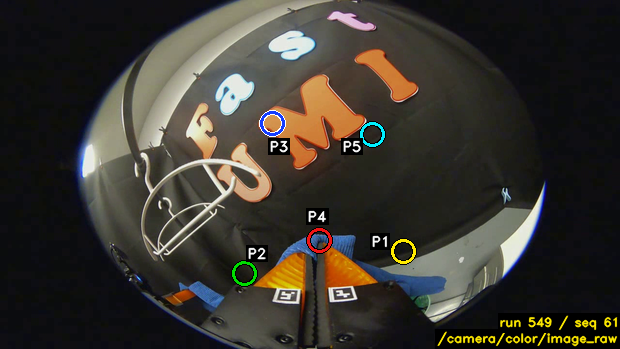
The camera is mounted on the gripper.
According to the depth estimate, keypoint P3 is 60.8 centimetres from the camera.
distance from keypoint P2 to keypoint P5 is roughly 135.3 centimetres
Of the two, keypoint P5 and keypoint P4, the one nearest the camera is keypoint P4.
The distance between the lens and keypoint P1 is 81.6 centimetres.
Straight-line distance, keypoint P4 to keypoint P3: 59.8 centimetres.
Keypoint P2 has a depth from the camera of 91.4 centimetres.
